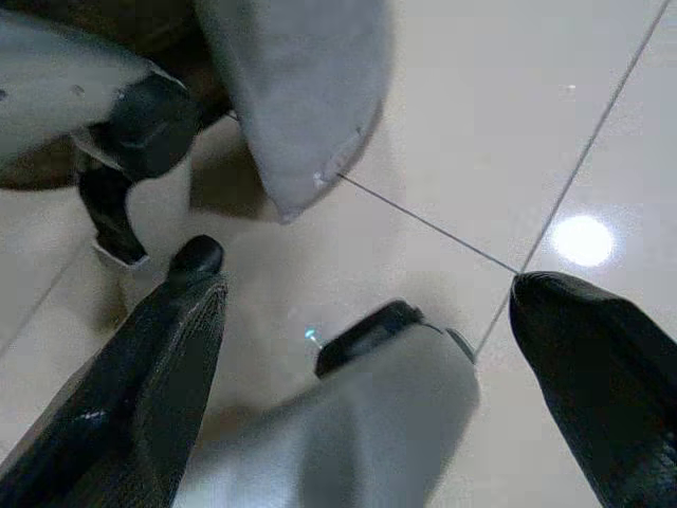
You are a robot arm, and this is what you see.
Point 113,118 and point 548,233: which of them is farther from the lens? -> point 548,233
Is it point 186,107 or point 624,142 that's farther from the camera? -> point 624,142
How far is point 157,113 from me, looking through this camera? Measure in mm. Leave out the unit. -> 341
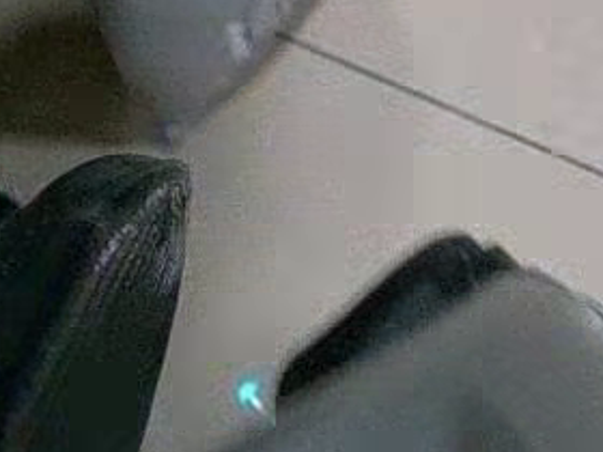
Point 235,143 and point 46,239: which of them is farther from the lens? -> point 235,143
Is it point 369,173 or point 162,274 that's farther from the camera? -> point 369,173
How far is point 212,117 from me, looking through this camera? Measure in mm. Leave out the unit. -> 583
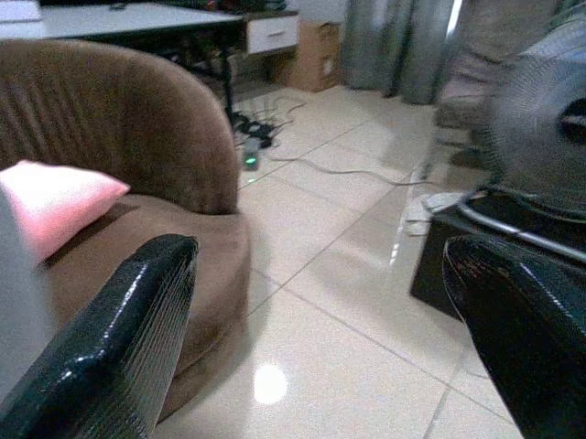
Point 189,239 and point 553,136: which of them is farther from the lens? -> point 553,136
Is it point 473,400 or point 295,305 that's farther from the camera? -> point 295,305
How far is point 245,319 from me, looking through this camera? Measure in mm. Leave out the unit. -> 957
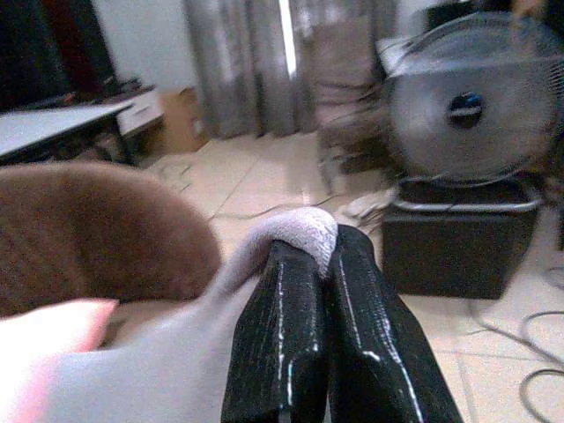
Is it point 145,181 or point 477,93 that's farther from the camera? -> point 477,93
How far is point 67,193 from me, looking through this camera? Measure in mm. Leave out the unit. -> 786
